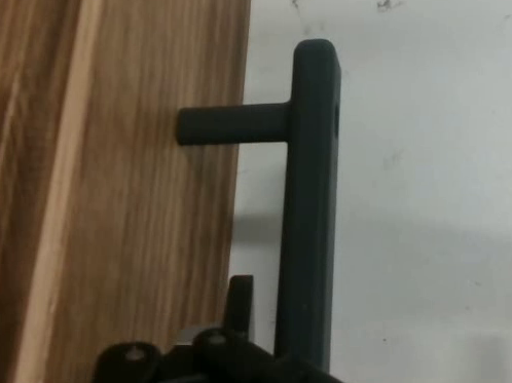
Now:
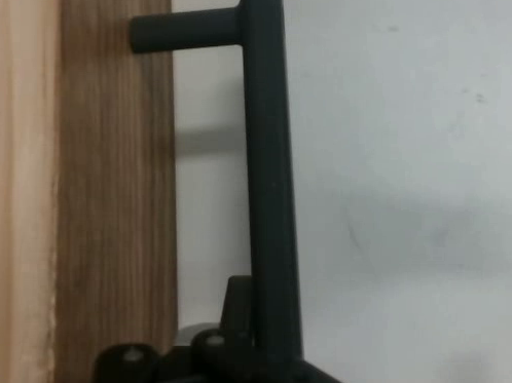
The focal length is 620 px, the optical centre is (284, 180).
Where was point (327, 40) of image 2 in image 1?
out of view
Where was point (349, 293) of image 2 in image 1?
out of view
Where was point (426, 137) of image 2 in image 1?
out of view
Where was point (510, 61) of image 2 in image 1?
out of view
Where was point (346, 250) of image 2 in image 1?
out of view
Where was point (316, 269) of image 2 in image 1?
out of view
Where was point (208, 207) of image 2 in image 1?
out of view
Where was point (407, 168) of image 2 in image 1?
out of view
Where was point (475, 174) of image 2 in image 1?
out of view
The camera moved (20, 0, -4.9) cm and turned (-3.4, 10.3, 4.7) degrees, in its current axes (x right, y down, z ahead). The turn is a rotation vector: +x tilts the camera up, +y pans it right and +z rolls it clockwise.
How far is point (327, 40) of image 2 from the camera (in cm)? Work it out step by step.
In image 1: out of view, so can't triangulate
Depth ≈ 29.2 cm
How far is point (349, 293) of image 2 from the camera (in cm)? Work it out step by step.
In image 1: out of view, so can't triangulate
Depth ≈ 26.6 cm
